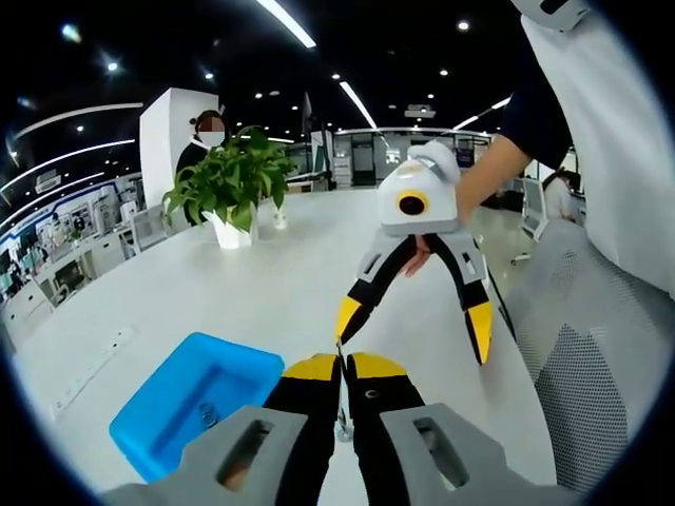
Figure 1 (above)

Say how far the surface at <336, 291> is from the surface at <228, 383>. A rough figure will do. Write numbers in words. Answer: Twenty-two centimetres
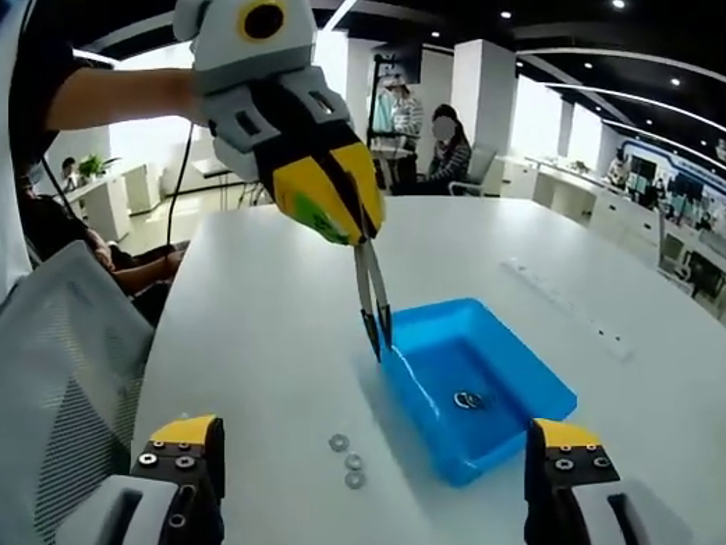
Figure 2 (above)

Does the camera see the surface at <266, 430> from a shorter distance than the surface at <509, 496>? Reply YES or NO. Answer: NO
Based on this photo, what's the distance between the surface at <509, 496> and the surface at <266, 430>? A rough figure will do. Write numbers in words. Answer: Twenty centimetres
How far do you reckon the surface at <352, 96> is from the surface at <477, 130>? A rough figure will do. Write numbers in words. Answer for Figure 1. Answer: Three hundred sixty-five centimetres
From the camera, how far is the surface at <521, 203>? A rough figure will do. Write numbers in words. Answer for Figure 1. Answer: Three hundred eighty-two centimetres
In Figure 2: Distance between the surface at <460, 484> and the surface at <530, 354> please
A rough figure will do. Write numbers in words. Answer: Thirteen centimetres
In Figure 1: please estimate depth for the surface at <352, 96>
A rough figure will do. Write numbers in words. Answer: Three hundred eighty-one centimetres
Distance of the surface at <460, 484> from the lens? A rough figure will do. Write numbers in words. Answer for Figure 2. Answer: Seventeen centimetres
